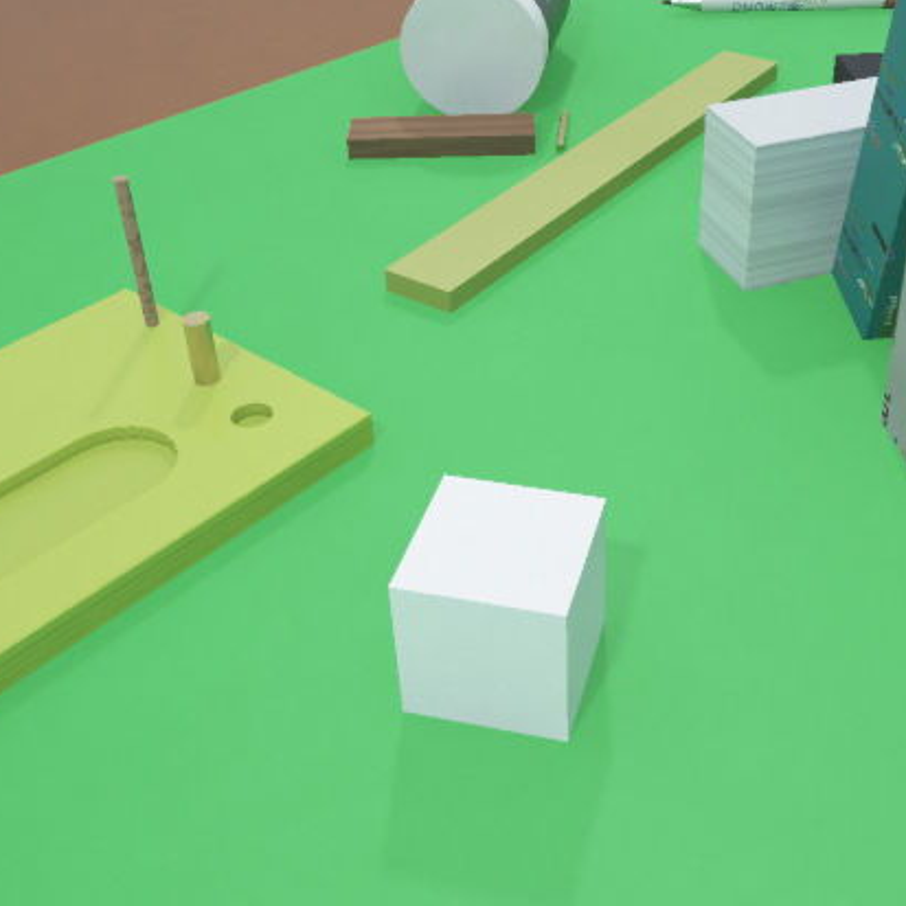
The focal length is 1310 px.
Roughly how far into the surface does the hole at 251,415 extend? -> 4 mm.
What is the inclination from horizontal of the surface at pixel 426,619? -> 90°.
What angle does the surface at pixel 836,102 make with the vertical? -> 90°.
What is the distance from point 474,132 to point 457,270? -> 111 mm.
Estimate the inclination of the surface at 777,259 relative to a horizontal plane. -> 90°.
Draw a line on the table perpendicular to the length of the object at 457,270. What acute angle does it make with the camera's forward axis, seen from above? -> 52°.
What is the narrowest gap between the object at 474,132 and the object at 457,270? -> 19 mm.
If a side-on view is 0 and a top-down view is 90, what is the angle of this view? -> 37°.
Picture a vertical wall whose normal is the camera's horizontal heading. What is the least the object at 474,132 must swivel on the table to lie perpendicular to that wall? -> 86°.
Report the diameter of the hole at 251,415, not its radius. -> 12 mm.
